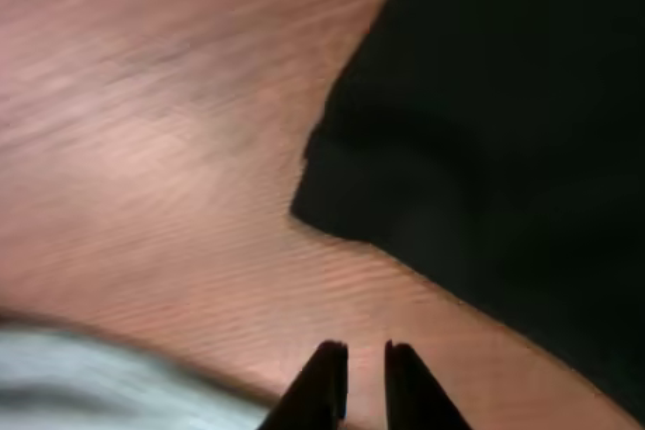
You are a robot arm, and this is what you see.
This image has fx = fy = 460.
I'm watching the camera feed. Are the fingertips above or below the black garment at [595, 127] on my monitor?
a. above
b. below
b
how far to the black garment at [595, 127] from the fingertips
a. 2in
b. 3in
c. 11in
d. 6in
b
